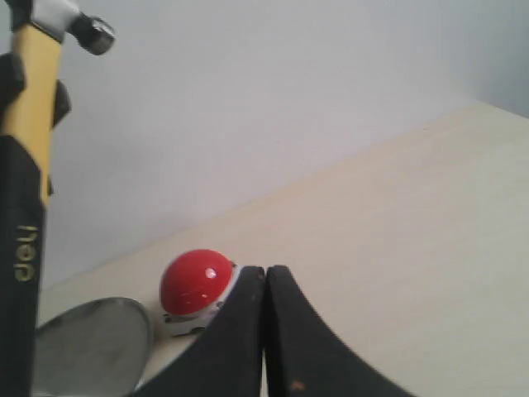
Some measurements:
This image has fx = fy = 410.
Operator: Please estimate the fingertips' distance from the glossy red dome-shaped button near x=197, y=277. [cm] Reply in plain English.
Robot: About 35.3 cm.
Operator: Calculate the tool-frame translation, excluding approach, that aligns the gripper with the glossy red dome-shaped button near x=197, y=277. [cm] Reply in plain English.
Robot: Shift 7.0 cm to the left and 18.7 cm down.
